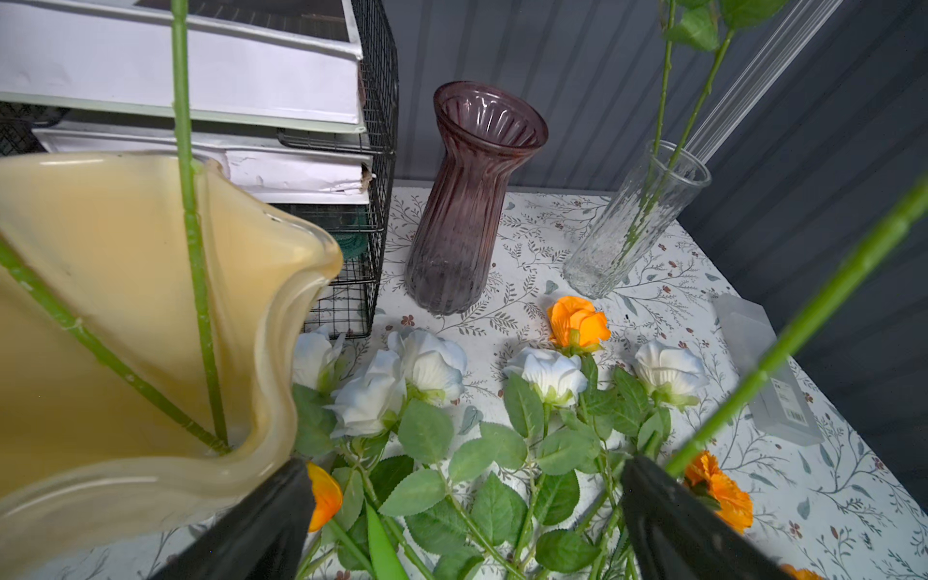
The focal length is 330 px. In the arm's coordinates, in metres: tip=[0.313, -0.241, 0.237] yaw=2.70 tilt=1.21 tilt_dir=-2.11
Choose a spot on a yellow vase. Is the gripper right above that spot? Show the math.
Yellow vase: at (104, 472)
Going straight down, the gripper lands at: (399, 548)
Offset right in the picture ≈ -0.084 m
Offset up in the picture ≈ -0.005 m, ignoring height (the point only appears above the landing spot because of the viewpoint)
Picture right, in the arm's axes = (cos(yaw), sin(yaw)) = (cos(2.70), sin(2.70)) = (-0.904, 0.427)
Picture up, in the arm's axes = (-sin(yaw), cos(yaw)) = (-0.427, -0.904)
Move = offset right · picture right + offset up · picture up = -0.084 · (-0.904, 0.427) + (-0.005) · (-0.427, -0.904) = (0.078, -0.031) m
Target = tip + move = (0.313, -0.241) + (0.078, -0.031) = (0.391, -0.272) m
Length of the move = √(0.078² + (-0.031)²) = 0.084 m
Lined up (within 0.02 m)? 0.084 ≥ 0.02, so no
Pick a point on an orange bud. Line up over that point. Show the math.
Orange bud: at (326, 492)
Going straight down, the gripper lands at: (399, 548)
Offset right in the picture ≈ -0.058 m
Offset up in the picture ≈ 0.029 m
Picture right, in the arm's axes = (cos(yaw), sin(yaw)) = (cos(2.70), sin(2.70)) = (-0.904, 0.427)
Picture up, in the arm's axes = (-sin(yaw), cos(yaw)) = (-0.427, -0.904)
Move = offset right · picture right + offset up · picture up = -0.058 · (-0.904, 0.427) + 0.029 · (-0.427, -0.904) = (0.040, -0.051) m
Target = tip + move = (0.313, -0.241) + (0.040, -0.051) = (0.353, -0.292) m
Length of the move = √(0.040² + (-0.051)²) = 0.065 m
Lined up to begin with (within 0.02 m)? 0.065 ≥ 0.02, so no
